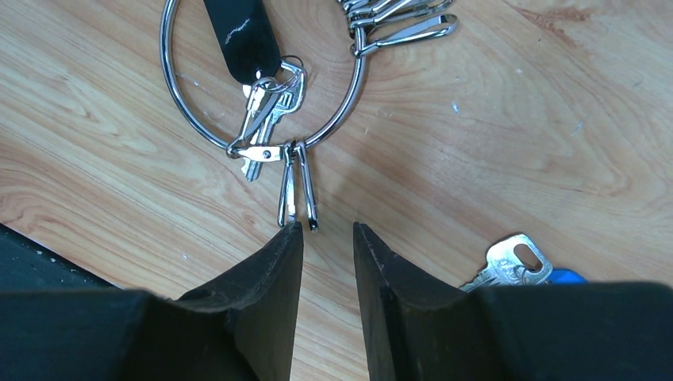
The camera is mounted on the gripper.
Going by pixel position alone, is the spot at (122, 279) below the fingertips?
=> Yes.
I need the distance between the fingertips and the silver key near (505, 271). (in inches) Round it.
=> The gap is 3 inches.
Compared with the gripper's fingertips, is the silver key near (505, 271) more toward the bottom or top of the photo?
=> The silver key near (505, 271) is nearer the bottom of the photo than the gripper's fingertips.
